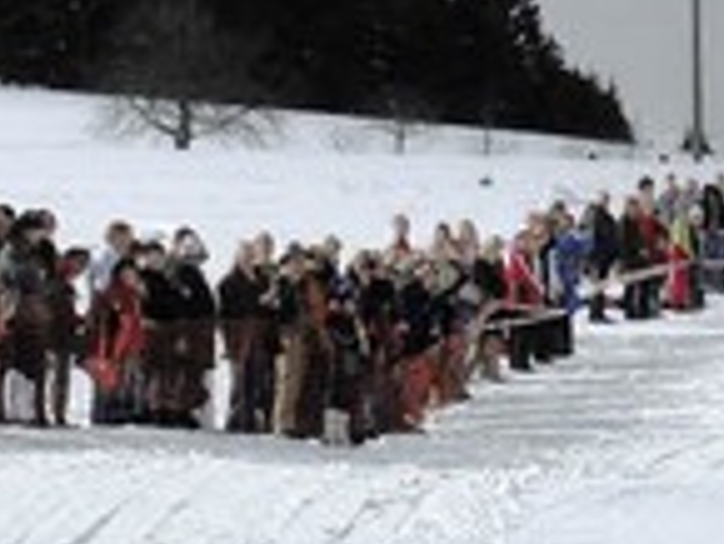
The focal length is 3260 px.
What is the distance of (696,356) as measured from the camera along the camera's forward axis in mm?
28919

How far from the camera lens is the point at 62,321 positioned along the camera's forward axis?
839 inches

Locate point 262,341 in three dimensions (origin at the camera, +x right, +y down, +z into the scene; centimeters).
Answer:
(-69, 48, 2239)

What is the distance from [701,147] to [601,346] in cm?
4548

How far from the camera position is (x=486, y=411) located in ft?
79.9

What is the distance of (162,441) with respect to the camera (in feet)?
63.4

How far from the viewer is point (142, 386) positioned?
70.8ft

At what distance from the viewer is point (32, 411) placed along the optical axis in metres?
20.8

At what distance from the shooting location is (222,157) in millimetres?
58243

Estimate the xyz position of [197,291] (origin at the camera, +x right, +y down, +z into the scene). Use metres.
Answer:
(-1.11, 0.14, 21.98)

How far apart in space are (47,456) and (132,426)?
3.59 metres

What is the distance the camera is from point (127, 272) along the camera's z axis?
21573 millimetres

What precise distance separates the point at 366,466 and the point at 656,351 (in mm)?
12261

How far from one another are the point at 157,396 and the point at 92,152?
3821 centimetres

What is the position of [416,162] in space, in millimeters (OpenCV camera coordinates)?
(989, -1996, 59375)

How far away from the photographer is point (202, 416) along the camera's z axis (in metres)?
22.1

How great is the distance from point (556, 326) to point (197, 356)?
7970 mm
